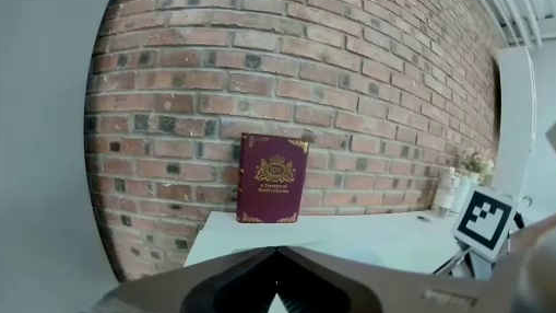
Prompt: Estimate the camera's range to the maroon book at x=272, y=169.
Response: The maroon book at x=272, y=169 has a depth from the camera of 38.0 centimeters.

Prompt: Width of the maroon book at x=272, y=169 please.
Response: The true width of the maroon book at x=272, y=169 is 15.9 centimeters.

